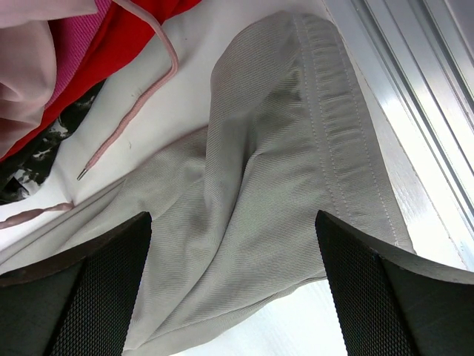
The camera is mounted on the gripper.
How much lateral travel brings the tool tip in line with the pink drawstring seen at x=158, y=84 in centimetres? From here, 5.6 centimetres left.
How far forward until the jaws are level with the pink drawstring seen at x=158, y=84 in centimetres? 11.8 centimetres along the approach axis.
